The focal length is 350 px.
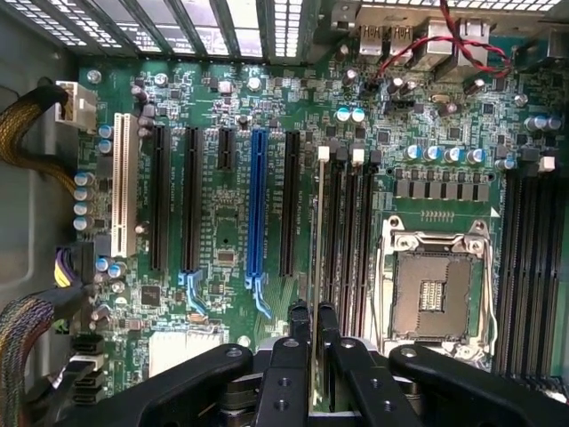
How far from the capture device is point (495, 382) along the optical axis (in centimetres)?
8.6

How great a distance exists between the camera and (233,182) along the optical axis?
0.222 metres

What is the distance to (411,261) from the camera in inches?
8.81

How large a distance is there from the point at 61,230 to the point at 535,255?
0.983 feet

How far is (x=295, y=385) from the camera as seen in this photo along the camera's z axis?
0.085m

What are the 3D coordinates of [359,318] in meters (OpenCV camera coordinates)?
(0.049, 0.065, 0.224)

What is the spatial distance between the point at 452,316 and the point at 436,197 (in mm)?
78

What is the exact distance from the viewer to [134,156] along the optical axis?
0.699ft

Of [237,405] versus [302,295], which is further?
[302,295]

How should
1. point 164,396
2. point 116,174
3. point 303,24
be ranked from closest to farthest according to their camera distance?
point 164,396 < point 303,24 < point 116,174

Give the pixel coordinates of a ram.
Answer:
(317, 230)

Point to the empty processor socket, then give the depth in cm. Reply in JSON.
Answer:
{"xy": [433, 289], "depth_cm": 22.5}

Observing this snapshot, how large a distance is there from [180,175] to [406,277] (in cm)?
15.8

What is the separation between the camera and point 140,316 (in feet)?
0.740

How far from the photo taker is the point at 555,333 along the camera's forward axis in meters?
0.227

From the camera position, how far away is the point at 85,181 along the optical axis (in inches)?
8.31

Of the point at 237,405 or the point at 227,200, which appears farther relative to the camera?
the point at 227,200

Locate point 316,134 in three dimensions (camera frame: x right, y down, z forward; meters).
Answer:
(0.020, -0.052, 0.220)

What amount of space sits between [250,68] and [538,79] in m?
0.184
